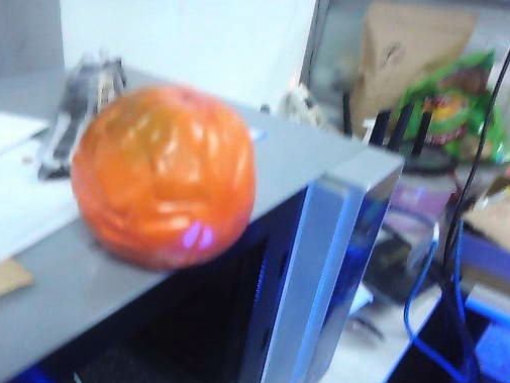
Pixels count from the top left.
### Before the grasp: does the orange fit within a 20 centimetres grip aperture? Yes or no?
yes

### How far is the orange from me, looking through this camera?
approximately 16.2 centimetres

